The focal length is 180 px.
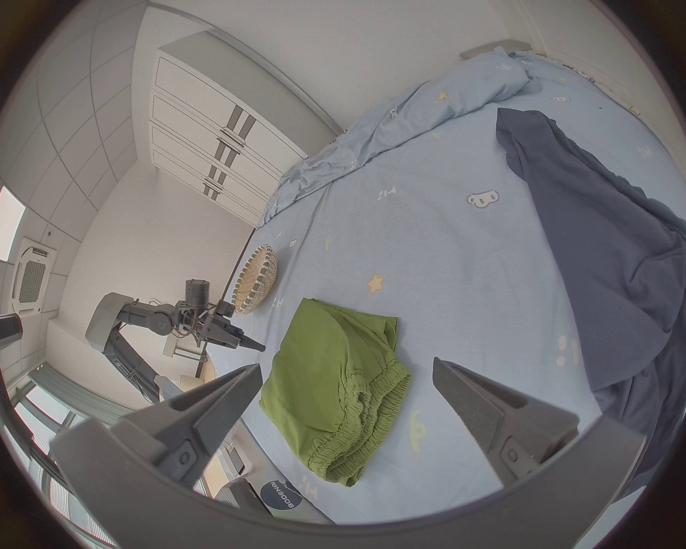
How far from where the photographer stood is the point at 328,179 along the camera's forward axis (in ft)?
2.352

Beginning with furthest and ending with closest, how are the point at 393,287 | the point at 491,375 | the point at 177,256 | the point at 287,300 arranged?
the point at 177,256 → the point at 287,300 → the point at 393,287 → the point at 491,375

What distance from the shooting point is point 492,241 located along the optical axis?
214mm

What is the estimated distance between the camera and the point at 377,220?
406 mm

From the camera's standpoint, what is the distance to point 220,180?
165.0 centimetres

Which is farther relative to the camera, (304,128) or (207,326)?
(304,128)

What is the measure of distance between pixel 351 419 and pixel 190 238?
336.7 centimetres

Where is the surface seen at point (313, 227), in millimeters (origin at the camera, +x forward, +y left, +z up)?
(618, 96, 161)

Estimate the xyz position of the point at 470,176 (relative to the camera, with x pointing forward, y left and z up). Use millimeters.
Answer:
(280, -240, 186)

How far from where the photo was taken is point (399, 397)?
20.1 centimetres

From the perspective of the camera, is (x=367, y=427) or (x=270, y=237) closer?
(x=367, y=427)

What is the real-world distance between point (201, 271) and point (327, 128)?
278.2 centimetres

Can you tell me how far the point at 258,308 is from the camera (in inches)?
25.18

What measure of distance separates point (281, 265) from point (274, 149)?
1116mm

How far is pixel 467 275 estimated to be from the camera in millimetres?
224

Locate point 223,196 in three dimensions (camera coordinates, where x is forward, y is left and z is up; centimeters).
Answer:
(190.7, 143.2, 95.1)

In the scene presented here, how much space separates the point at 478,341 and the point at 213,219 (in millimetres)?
3428

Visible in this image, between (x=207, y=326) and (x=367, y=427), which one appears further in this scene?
(x=207, y=326)

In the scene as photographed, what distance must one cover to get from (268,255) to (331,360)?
440 millimetres

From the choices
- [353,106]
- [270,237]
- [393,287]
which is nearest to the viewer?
[393,287]

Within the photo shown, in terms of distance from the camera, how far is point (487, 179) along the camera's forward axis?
250 mm

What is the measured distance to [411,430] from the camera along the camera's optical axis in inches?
7.11

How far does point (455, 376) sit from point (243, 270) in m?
0.832
